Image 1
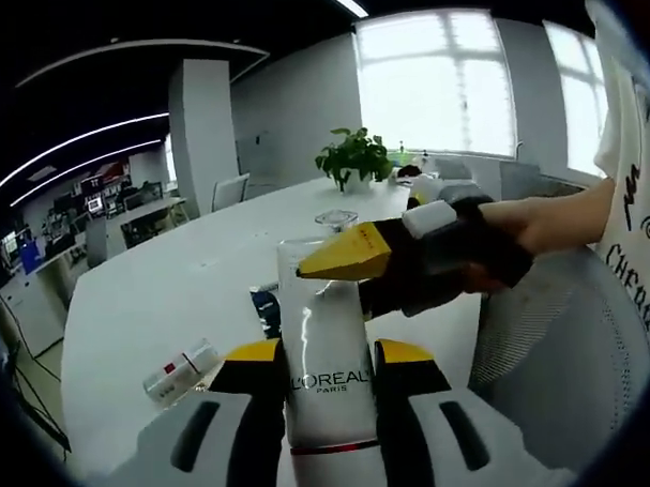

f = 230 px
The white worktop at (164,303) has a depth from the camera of 37.7 centimeters.
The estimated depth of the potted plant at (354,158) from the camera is 96.8 centimeters.
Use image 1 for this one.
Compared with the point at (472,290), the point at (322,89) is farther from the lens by 222.0 centimeters.
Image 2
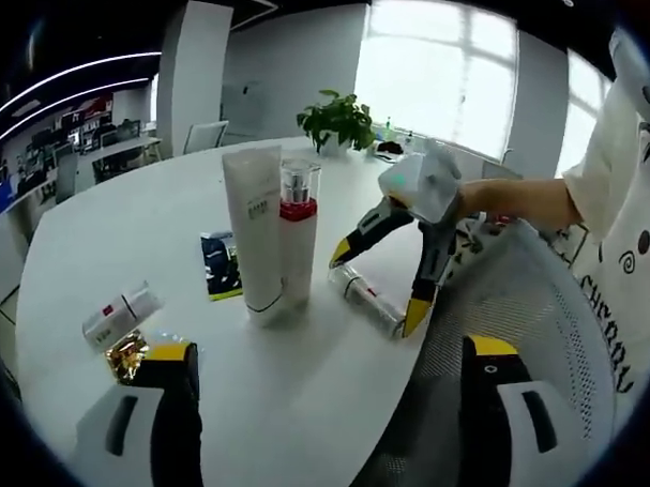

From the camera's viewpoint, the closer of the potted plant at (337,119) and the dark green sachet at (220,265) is the dark green sachet.
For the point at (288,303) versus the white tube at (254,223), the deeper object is the point at (288,303).
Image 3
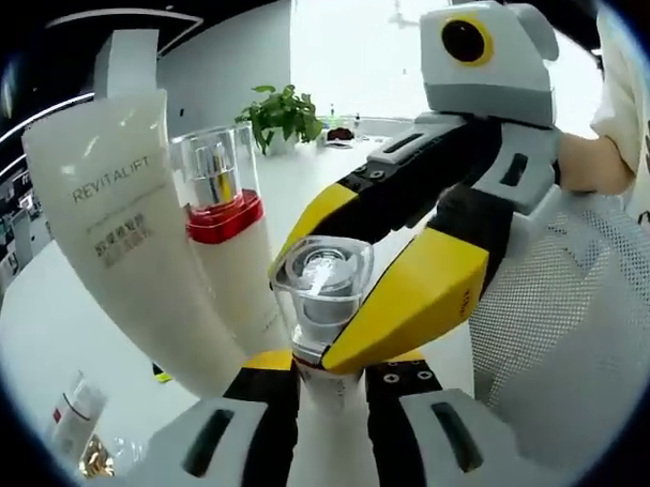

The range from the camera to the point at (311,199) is 44.3 centimeters.
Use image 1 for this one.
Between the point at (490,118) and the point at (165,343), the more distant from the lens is the point at (490,118).
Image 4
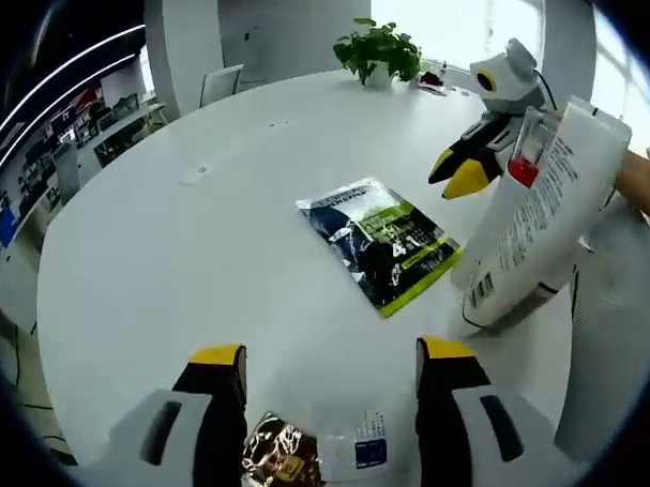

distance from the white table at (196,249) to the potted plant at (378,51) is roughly 89.2 centimeters
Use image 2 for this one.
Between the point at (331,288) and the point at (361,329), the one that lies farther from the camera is the point at (331,288).
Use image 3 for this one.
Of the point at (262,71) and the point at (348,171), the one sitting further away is the point at (262,71).
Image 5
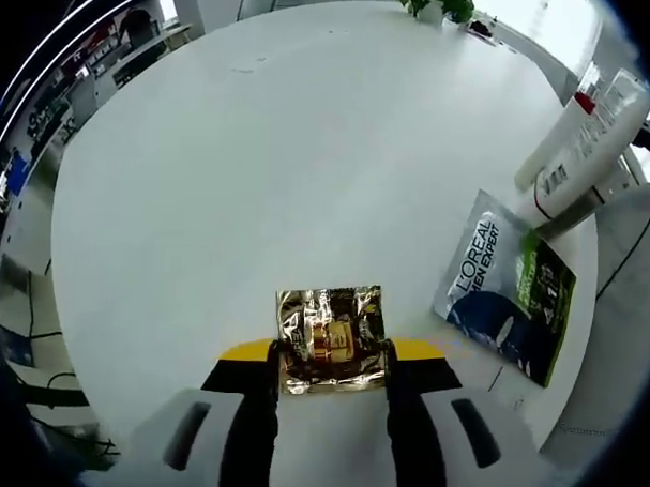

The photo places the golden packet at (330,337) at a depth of 12.3 centimeters.
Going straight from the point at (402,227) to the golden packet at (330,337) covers 8.6 centimeters.
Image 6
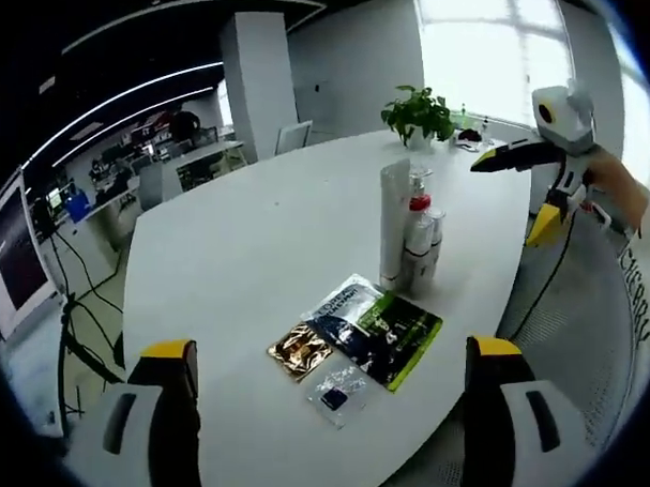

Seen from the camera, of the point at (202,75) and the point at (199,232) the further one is the point at (202,75).
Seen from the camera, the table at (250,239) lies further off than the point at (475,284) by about 19.3 centimeters.
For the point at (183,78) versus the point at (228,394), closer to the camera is the point at (228,394).
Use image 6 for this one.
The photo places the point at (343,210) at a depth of 54.2 centimeters.
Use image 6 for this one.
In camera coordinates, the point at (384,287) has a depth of 31.7 centimeters.
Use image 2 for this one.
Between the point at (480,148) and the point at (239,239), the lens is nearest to the point at (239,239).
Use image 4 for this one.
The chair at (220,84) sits 82.7 centimeters from the camera.
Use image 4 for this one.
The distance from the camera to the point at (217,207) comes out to 26.7 centimeters.
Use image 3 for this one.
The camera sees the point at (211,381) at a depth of 9.0 centimeters.
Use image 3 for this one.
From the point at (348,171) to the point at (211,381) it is 62.3 centimeters.
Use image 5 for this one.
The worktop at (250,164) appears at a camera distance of 17.4 centimeters.
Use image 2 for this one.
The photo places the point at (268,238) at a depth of 18.6 centimeters.
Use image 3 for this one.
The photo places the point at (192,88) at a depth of 214.2 centimeters.
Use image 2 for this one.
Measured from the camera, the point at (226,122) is 122.8 centimeters away.
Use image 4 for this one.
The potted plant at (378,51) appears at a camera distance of 60.7 centimeters.
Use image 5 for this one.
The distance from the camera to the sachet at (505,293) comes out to 12.3 centimeters.
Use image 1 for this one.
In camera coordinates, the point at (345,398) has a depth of 8.1 centimeters.
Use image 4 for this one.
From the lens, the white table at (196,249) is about 22.2 centimeters away.
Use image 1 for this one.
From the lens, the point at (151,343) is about 27.2 centimeters away.
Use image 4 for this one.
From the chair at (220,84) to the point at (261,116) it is 65.9 centimeters.
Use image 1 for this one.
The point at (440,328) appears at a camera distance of 26.7 centimeters.
